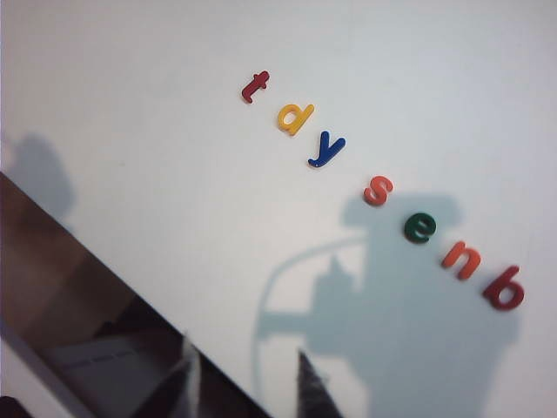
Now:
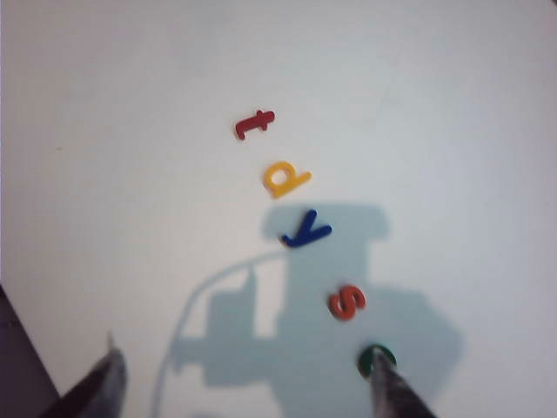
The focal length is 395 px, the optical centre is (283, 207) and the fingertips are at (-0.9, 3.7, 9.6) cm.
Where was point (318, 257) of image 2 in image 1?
[342, 166]
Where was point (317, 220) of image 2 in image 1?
[331, 137]
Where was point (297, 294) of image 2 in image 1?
[336, 201]
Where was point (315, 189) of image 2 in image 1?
[321, 116]
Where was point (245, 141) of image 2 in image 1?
[253, 102]
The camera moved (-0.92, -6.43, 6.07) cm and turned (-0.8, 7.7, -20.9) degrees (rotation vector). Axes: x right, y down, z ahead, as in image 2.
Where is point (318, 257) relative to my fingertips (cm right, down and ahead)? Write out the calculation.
Same point in image 1: (342, 166)
Lens distortion: small
Corrected for the turn = (342, 166) rotated by (0.8, -7.7, 20.9) degrees = (301, 175)
Disparity in y = 175 − 257 = -82 px
Pixels from centre = 175 − 207 = -32 px
Depth = (focal length × move down − pixels from centre × move ahead) ÷ disparity = (395 × (-6.43) − (-32) × 6.07) ÷ (-82) = (-2539.85 − (-194.24)) ÷ (-82) = -2345.61 ÷ (-82) = 28.6 cm
Right of the camera = (x − centre x) × depth ÷ focal length = (318 − 283) × 28.6 ÷ 395 = 2.5 cm
Down from the camera = (y − centre y) × depth ÷ focal length = (257 − 207) × 28.6 ÷ 395 = 3.6 cm
Offset = (right, down, depth) − fingertips = (2.5, 3.6, 28.6) − (-0.9, 3.7, 9.6) = (3.4, -0.1, 19.0) cm
Would the fingertips close on that exact spot? no
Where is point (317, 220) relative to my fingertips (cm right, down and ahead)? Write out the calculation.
Same point in image 1: (331, 137)
Lens distortion: small
Corrected for the turn = (331, 137) rotated by (0.8, -7.7, 20.9) degrees = (301, 144)
Disparity in y = 144 − 220 = -76 px
Pixels from centre = 144 − 207 = -63 px
Depth = (focal length × move down − pixels from centre × move ahead) ÷ disparity = (395 × (-6.43) − (-63) × 6.07) ÷ (-76) = (-2539.85 − (-382.41)) ÷ (-76) = -2157.44 ÷ (-76) = 28.4 cm
Right of the camera = (x − centre x) × depth ÷ focal length = (317 − 283) × 28.4 ÷ 395 = 2.4 cm
Down from the camera = (y − centre y) × depth ÷ focal length = (220 − 207) × 28.4 ÷ 395 = 0.9 cm
Offset = (right, down, depth) − fingertips = (2.4, 0.9, 28.4) − (-0.9, 3.7, 9.6) = (3.3, -2.8, 18.8) cm
Would the fingertips close on that exact spot? no
